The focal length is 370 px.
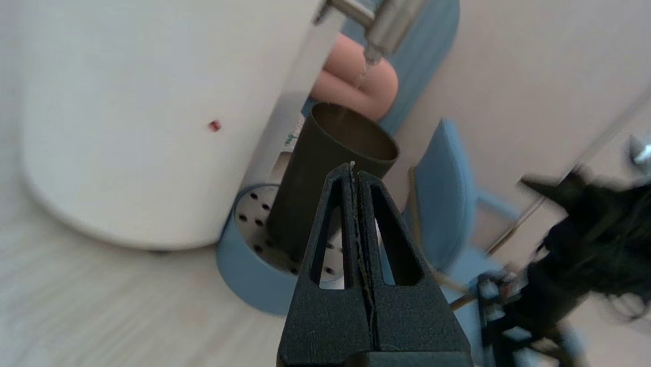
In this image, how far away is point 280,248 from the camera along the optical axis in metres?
0.317

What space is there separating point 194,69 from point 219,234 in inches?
6.33

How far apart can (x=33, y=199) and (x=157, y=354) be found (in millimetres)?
178

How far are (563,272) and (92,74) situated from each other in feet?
1.900

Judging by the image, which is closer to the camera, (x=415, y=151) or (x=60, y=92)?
(x=60, y=92)

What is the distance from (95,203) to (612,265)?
0.580m

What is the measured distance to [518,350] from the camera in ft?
1.714

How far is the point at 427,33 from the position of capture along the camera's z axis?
42.94 inches

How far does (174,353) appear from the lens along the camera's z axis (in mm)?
256

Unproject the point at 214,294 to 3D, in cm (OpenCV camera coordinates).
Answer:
(-9.6, 9.5, 31.0)

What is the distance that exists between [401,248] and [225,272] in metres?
0.257

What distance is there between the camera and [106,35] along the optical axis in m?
0.219

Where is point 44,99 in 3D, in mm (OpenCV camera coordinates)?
(-201, -60, 256)

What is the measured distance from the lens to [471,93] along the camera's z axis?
1.166 metres

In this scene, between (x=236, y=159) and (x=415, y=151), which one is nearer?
(x=236, y=159)

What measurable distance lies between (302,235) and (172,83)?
15.4 centimetres

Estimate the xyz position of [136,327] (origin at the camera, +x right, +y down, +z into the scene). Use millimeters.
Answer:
(-137, 105, 259)

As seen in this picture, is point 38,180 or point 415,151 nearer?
point 38,180

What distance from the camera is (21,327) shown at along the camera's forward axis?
0.742ft

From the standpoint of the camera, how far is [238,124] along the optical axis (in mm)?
263

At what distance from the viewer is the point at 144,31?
0.215 m
